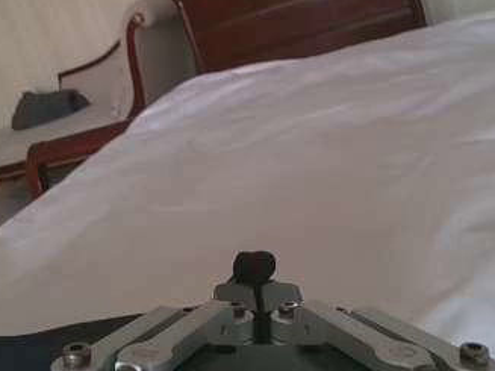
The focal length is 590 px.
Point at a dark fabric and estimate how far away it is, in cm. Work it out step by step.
Position in the image: (38, 108)
Edge pixels: (14, 114), (79, 92)
Size in pixels = √((79 - 14)² + (114 - 92)²) = 69 px
Physical size ≈ 43.7 cm
Distance = focal length · physical size / size in pixels = 590 · 43.7 / 69 = 373.7 cm
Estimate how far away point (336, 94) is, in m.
0.935
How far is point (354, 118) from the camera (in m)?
0.802
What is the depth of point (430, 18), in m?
3.104
